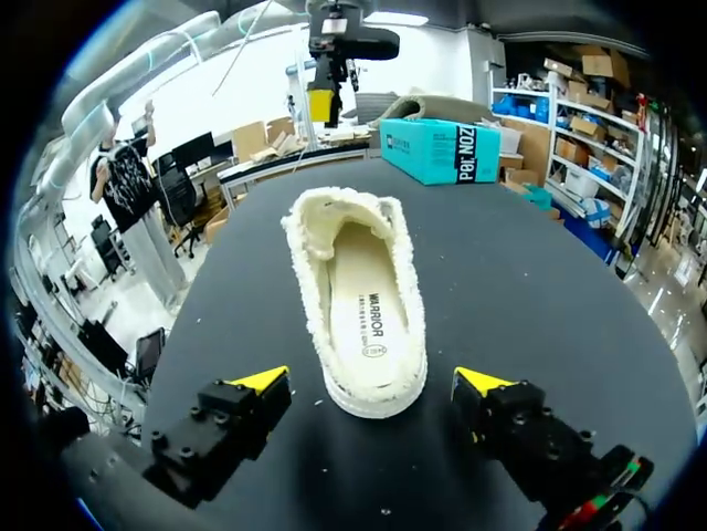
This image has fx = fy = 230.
Operator: Which is the more faraway one, the spot at [446, 174] or the spot at [482, 102]? Tell me briefly.
Robot: Looks like the spot at [482, 102].
Operator: If I'm looking through this camera, how far away is the spot at [265, 219]? Tell me briefly.
Robot: Estimated at 42.3 centimeters.
Operator: Which is nearest the camera out of the spot at [347, 184] and the spot at [403, 106]? Answer in a sentence.
Robot: The closer one is the spot at [347, 184].
Operator: Find the difference in distance from the camera, the spot at [436, 111] versus the spot at [220, 347]. Tell me briefly.
Robot: About 125.0 centimeters further away.
Operator: how far is the spot at [482, 102] from the spot at [265, 219] in real life
Answer in a sentence.
Robot: I get 397.2 centimeters.
